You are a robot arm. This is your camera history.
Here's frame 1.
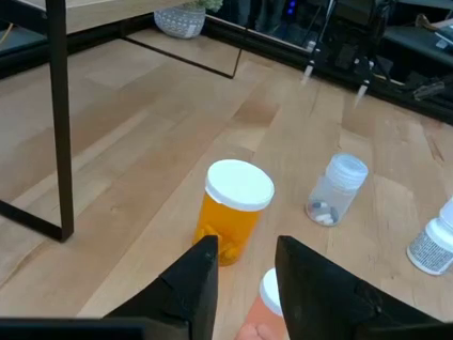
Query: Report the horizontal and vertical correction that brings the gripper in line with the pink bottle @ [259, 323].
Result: Right 13 mm; down 75 mm.
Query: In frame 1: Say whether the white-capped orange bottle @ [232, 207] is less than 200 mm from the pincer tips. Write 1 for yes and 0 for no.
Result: 1
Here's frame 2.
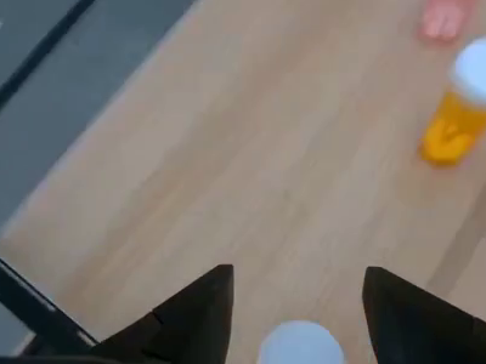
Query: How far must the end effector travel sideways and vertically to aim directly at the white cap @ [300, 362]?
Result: Right 1 mm; down 26 mm.
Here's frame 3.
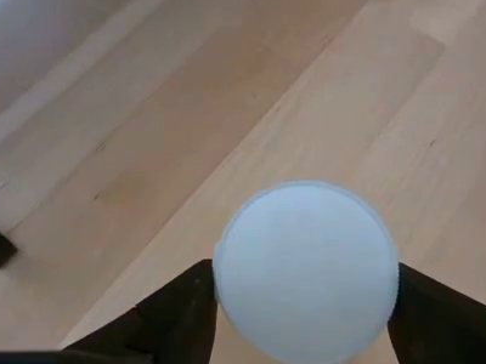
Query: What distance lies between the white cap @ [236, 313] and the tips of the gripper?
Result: ~24 mm.
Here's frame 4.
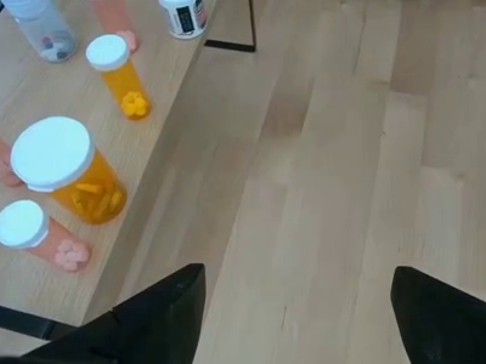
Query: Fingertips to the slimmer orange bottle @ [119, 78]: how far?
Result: ~226 mm.
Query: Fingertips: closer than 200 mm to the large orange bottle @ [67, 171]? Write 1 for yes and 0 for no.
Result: 1
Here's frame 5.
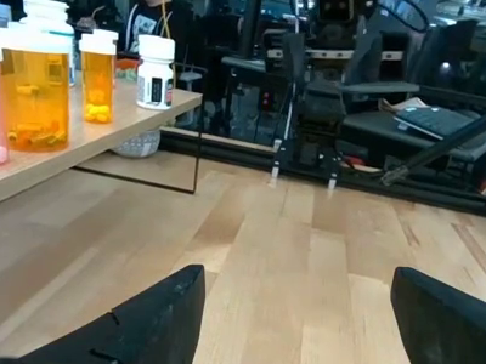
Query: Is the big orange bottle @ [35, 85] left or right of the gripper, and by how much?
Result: Left 145 mm.
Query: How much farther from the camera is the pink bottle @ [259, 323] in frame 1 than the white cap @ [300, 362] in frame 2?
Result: 69 mm.
